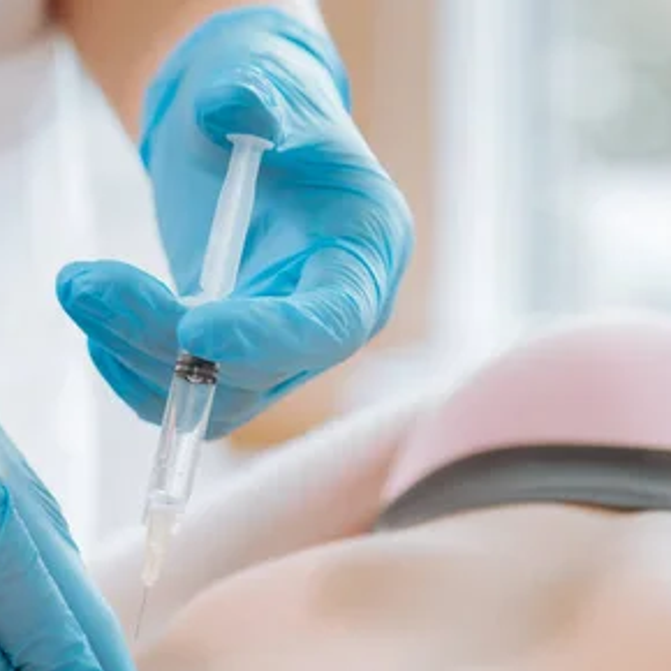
Query: How far is the syringe from me, looking through this camera (inches)?
Result: It's 28.2 in away.
Query: Okay, and how long is the syringe (inches)?
Result: Roughly 6.2 in.
